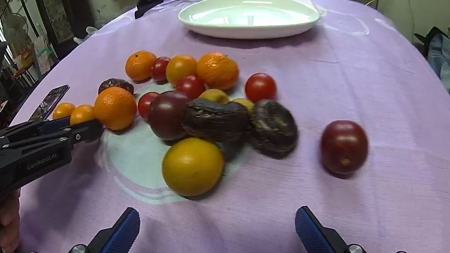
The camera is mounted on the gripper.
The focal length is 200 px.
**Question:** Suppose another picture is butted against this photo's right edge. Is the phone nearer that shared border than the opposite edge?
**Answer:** No.

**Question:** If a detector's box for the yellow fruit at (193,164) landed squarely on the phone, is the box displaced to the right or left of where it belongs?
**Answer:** Left.

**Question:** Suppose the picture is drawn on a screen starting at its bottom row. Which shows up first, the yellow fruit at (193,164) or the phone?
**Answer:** The yellow fruit.

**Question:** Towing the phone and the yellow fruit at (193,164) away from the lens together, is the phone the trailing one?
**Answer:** No.

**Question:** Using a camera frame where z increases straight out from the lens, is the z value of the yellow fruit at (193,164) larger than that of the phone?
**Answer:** No.

